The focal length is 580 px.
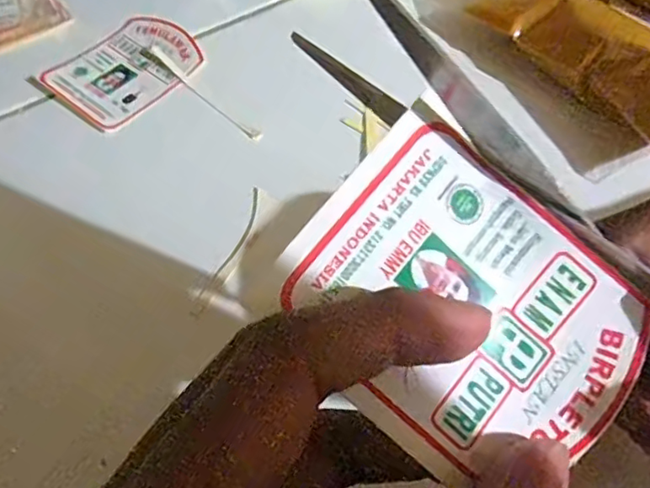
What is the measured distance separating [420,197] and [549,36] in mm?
197

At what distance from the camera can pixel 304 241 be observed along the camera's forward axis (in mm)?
118

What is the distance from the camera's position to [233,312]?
22.0 cm

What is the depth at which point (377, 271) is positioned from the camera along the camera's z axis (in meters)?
0.120

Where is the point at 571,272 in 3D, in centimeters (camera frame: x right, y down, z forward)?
(5.4, 0.6, 12.8)

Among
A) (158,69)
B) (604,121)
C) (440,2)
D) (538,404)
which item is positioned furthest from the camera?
(440,2)

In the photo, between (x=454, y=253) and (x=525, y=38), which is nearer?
(x=454, y=253)

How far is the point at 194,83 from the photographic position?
0.288m

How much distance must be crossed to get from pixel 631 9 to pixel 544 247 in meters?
0.203

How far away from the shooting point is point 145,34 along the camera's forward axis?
1.003 feet

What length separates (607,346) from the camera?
0.127 m

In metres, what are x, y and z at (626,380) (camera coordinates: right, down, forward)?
(0.065, 0.030, 0.126)

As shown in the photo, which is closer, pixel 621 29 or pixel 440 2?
pixel 621 29

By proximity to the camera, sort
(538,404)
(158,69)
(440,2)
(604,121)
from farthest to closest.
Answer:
(440,2) > (158,69) > (604,121) > (538,404)

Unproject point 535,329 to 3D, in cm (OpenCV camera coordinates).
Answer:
(4.6, 1.9, 12.7)

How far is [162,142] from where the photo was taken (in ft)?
1.051

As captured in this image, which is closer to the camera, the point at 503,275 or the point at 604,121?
the point at 503,275

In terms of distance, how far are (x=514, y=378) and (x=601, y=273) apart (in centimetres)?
3.0

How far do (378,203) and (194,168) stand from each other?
0.732 ft

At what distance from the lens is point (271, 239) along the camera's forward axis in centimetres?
23.7

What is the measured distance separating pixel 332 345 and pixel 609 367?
0.204ft

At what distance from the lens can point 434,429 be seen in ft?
0.390
